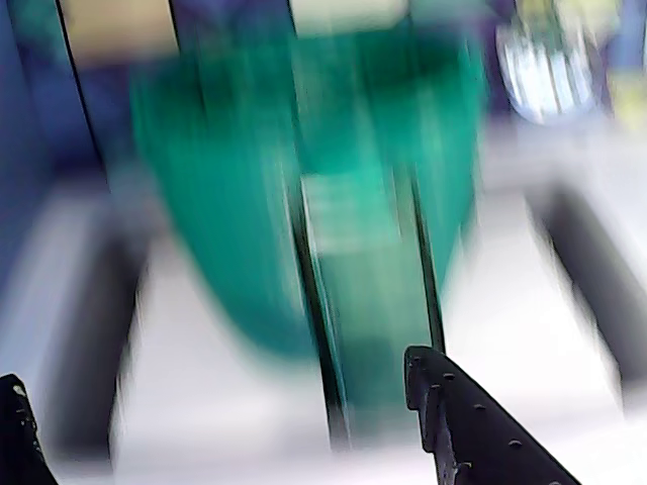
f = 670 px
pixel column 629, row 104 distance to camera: 0.394 meters.
